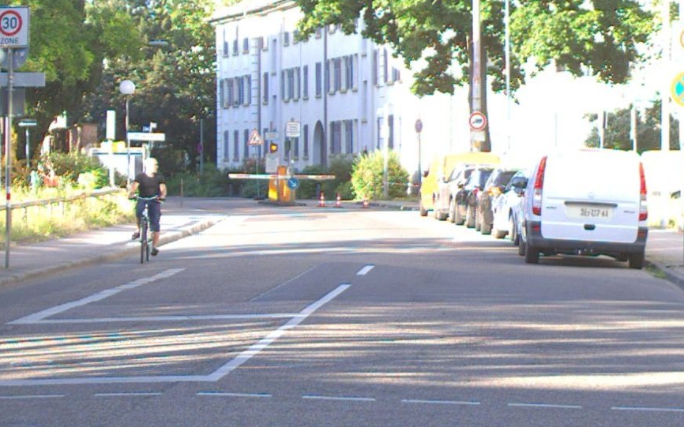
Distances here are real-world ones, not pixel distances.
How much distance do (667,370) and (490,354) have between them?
181 cm

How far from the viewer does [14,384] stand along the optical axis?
19.9 metres

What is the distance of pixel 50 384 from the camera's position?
1987 cm

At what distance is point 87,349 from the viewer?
77.1 ft

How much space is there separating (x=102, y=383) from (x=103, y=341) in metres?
4.93

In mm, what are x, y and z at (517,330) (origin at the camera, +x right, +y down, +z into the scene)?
(1691, 1112, 25999)

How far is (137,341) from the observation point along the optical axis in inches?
963

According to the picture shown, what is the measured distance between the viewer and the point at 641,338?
25392 millimetres

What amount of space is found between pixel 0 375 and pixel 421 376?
3.24 metres

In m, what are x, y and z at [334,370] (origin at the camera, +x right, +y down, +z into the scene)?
(-0.06, 1.19, 20.69)

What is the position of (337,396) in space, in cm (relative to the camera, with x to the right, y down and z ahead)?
(-3, 124, 1846)

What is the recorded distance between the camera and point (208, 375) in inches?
795

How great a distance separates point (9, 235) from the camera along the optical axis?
46.1m

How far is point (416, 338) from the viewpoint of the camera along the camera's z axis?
80.5ft

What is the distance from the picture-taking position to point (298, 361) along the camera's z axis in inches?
840

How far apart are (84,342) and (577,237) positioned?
17921 mm

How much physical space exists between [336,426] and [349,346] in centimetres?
677

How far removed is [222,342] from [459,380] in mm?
4185
